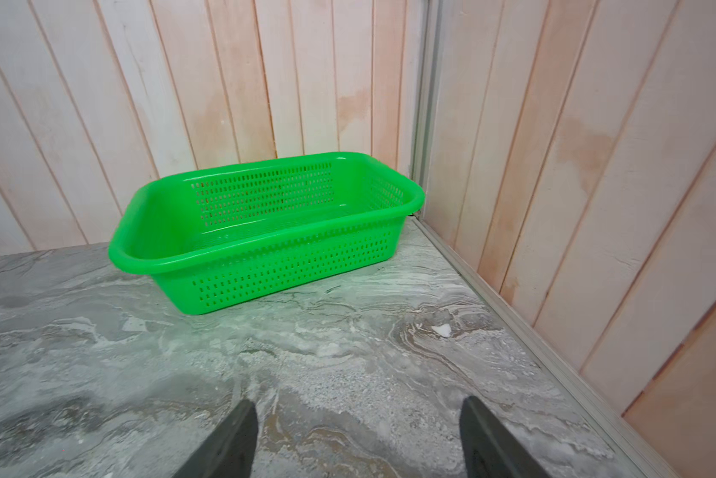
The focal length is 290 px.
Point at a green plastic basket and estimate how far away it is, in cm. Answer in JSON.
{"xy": [221, 226], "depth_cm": 49.7}
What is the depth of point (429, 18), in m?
0.465
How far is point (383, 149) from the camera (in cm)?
57.7
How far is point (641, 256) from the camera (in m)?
0.262
